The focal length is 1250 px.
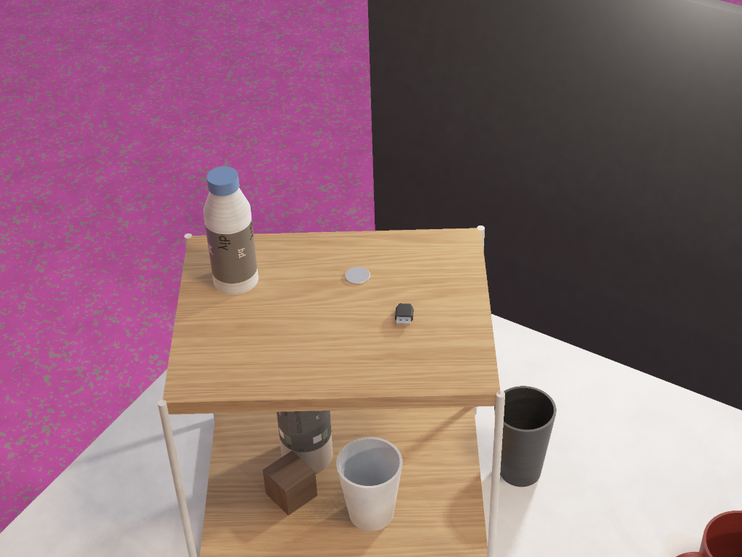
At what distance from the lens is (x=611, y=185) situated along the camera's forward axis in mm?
1712

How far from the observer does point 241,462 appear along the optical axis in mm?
1460

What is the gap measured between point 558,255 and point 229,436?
0.608 meters

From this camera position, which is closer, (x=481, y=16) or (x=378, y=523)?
(x=378, y=523)

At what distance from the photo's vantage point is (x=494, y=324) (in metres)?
1.646

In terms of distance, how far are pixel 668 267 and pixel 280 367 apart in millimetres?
753

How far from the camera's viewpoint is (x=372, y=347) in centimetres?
120.6

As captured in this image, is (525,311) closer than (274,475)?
No

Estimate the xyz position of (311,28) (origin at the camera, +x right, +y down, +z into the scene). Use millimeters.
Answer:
(-169, -705, 3533)

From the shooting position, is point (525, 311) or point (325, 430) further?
point (525, 311)

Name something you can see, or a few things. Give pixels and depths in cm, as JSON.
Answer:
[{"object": "bottle", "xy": [230, 233], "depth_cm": 121.6}, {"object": "block", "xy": [290, 482], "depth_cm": 138.2}]

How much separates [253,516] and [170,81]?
213.9 centimetres

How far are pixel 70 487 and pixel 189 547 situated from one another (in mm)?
232

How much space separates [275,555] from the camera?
4.461ft

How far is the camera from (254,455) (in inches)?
57.75

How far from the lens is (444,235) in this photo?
133.0 cm

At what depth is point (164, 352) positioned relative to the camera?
8.444ft

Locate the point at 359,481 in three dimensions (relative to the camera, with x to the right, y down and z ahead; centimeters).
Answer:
(-1.3, 22.7, 139.7)
